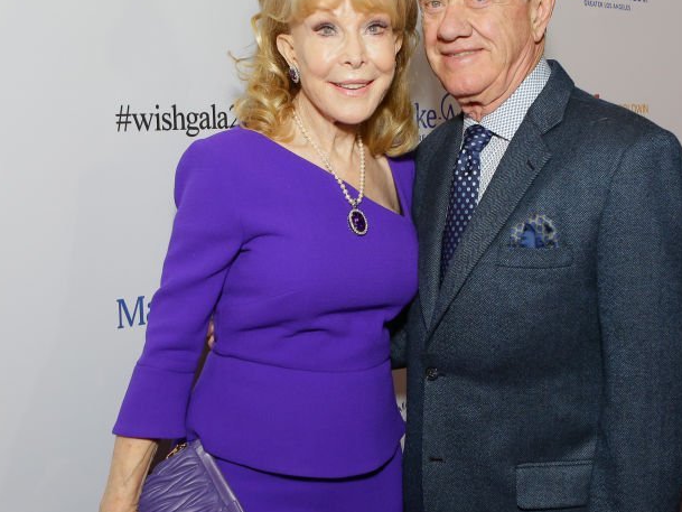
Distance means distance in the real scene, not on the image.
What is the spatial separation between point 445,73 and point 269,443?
835 millimetres

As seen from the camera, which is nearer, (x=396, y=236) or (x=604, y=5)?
(x=396, y=236)

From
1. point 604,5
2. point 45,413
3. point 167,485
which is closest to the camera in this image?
point 167,485

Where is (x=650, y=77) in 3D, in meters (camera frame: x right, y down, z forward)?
(1.21, -0.70, 3.63)

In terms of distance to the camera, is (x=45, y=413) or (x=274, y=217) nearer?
(x=274, y=217)

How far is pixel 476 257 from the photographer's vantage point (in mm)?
1710

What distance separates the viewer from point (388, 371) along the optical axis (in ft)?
6.31

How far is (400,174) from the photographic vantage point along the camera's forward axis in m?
2.13

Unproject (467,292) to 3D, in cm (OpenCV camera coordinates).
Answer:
(24, 7, 173)

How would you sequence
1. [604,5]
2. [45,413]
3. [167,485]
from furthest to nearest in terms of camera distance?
1. [604,5]
2. [45,413]
3. [167,485]

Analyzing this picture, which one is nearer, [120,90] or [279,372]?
[279,372]

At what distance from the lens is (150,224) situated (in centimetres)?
221

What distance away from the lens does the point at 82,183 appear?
2.07 metres

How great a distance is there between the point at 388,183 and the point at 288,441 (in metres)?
0.65

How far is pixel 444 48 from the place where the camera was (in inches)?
74.2

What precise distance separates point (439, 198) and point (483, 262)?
0.24 metres

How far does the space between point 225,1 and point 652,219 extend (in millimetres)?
1238

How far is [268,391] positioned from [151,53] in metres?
0.92

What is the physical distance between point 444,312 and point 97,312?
0.86m

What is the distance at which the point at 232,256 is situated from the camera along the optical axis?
1.70 meters

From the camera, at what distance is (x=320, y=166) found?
6.08 feet

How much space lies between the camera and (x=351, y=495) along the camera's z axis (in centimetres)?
182

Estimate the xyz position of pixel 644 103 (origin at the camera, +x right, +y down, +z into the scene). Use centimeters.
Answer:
(118, -59, 360)
